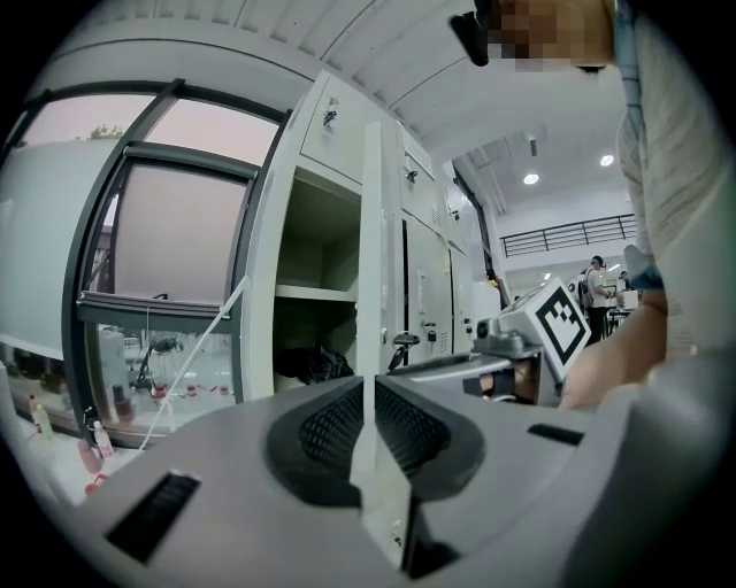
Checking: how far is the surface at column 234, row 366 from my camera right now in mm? 650 millimetres
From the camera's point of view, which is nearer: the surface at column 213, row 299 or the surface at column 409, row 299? the surface at column 409, row 299
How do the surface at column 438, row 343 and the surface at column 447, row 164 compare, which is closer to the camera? the surface at column 438, row 343
